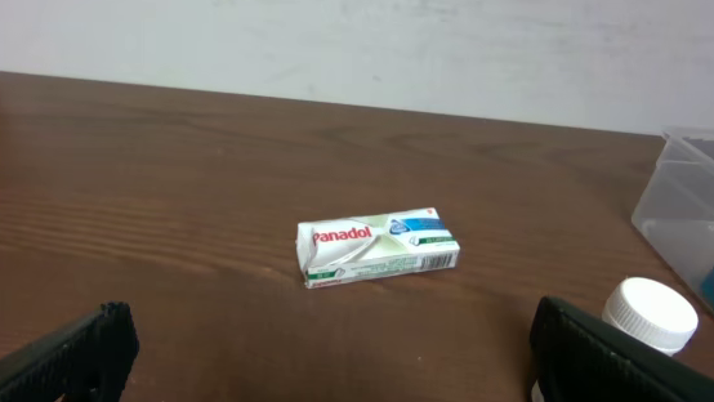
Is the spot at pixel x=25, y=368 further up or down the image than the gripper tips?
Down.

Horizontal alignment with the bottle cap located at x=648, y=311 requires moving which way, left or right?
Right.

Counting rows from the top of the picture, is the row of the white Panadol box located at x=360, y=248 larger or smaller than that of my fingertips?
Smaller.

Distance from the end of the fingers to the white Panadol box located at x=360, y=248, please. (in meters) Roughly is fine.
0.22 m.

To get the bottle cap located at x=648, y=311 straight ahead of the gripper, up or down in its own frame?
Down.

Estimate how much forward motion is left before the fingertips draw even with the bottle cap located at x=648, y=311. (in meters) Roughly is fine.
0.06 m.

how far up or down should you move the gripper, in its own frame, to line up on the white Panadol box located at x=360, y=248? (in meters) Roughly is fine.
0.12 m down.

